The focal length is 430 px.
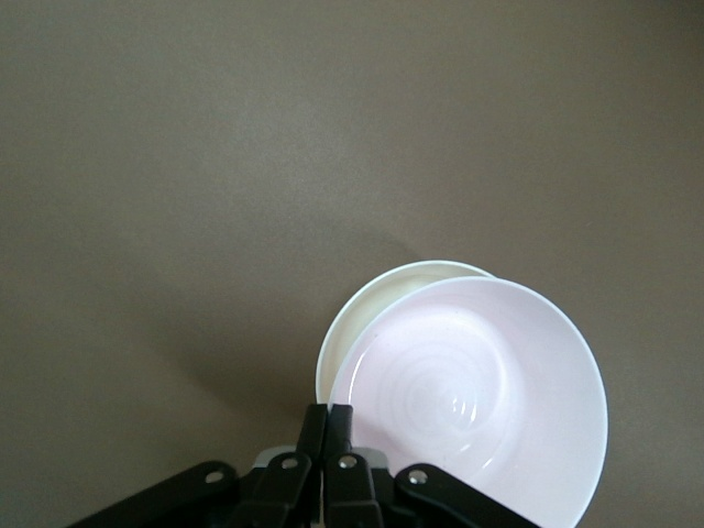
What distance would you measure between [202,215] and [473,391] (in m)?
0.171

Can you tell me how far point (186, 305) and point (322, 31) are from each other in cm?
17.6

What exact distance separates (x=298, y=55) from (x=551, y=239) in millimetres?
187

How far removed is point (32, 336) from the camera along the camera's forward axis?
229 mm

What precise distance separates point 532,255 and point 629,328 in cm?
8.1

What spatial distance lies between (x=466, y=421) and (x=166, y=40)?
25.8 centimetres

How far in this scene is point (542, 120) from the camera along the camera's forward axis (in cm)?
26.1

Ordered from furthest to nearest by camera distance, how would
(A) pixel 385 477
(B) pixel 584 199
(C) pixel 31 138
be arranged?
(B) pixel 584 199, (C) pixel 31 138, (A) pixel 385 477

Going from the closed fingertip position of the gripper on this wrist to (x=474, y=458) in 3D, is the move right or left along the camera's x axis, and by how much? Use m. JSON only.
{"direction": "right", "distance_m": 0.066}

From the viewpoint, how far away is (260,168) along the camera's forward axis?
243 mm

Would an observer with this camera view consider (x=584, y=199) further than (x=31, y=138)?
Yes

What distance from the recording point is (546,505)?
0.170 meters

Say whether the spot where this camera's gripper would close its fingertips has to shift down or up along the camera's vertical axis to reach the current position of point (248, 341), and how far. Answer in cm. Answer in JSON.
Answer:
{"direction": "up", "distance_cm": 2.1}

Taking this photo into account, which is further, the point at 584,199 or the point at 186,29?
the point at 584,199

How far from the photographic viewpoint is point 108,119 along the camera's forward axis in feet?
0.764

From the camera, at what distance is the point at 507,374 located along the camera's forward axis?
19.9 cm

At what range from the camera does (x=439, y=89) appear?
0.254 metres

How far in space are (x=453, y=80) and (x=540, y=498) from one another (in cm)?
22.3

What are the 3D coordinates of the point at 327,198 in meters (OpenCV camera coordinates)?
(-0.016, -0.041, 0.247)

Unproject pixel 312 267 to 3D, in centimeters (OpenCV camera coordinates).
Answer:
(-2.5, -0.1, 24.7)

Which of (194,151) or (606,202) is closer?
(194,151)

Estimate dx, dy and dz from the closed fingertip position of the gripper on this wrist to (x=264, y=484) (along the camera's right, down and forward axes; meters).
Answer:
(-0.013, -0.008, -0.058)

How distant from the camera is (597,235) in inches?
10.49

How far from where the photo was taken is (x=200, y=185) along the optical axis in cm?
23.9

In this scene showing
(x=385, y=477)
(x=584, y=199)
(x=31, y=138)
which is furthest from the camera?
(x=584, y=199)

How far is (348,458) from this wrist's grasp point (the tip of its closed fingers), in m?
0.048

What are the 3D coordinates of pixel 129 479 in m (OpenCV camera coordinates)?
(-0.126, 0.118, 0.236)
